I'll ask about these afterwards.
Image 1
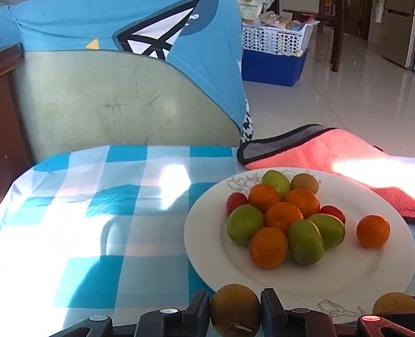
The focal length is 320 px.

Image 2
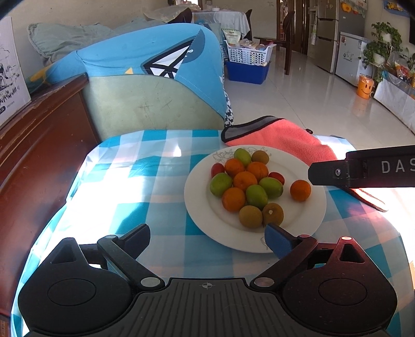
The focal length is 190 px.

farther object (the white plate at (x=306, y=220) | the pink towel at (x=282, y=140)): The pink towel.
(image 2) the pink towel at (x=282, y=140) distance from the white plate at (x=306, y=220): 178 mm.
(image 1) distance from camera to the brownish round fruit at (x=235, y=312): 128 mm.
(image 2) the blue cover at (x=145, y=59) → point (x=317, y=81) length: 2271 mm.
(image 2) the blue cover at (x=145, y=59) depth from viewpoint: 313 mm.
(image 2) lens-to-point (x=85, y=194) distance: 305 mm.
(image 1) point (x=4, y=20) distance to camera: 355 mm.
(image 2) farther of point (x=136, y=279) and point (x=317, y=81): Point (x=317, y=81).
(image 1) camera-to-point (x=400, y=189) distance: 302 mm.
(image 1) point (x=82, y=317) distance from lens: 212 mm.
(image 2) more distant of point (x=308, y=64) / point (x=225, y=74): Point (x=308, y=64).
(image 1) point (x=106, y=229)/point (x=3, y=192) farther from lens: Point (x=3, y=192).
